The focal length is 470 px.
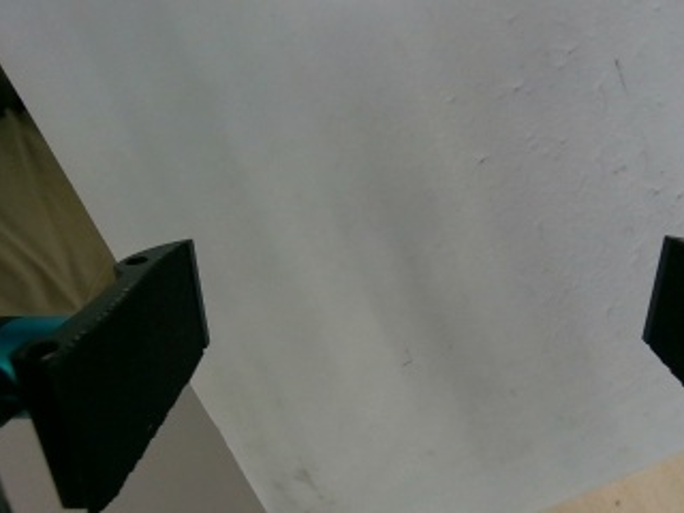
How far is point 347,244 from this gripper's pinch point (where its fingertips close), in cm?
9.9

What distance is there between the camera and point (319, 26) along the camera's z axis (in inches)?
7.61

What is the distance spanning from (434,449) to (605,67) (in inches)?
7.44

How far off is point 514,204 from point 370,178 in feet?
0.210

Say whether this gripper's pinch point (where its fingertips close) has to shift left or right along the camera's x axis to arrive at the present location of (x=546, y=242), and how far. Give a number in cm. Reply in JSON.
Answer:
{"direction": "right", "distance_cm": 7.3}

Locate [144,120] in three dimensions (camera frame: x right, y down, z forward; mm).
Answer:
(-85, -59, 206)

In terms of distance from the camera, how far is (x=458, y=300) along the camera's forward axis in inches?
8.21

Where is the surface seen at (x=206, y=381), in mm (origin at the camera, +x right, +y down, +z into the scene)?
(-64, 59, 226)

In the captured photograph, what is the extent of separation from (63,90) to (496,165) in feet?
0.620

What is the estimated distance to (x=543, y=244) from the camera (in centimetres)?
20.1

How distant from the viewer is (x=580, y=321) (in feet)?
0.674

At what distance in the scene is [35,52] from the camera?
0.205 metres

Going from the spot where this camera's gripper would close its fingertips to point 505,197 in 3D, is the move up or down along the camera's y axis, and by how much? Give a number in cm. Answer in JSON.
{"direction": "up", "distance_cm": 3.2}

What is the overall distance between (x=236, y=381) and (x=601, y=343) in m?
0.172

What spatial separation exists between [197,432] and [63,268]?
1.359 ft

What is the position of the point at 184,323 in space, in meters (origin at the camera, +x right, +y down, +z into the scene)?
(-0.031, 0.013, 0.094)

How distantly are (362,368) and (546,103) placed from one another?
14.3 cm

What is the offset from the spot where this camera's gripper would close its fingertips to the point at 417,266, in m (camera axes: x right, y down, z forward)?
(0.017, -0.002, 0.096)

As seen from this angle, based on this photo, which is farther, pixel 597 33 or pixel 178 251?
pixel 597 33

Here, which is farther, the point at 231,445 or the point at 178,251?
the point at 231,445

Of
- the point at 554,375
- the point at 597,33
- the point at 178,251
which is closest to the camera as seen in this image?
the point at 178,251

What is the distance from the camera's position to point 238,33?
0.197m

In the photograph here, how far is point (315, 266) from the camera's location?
211 millimetres

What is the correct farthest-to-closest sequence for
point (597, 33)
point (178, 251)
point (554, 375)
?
point (554, 375) → point (597, 33) → point (178, 251)

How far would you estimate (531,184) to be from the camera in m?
0.197

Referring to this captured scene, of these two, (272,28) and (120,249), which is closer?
(272,28)

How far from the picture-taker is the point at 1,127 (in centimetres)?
34.4
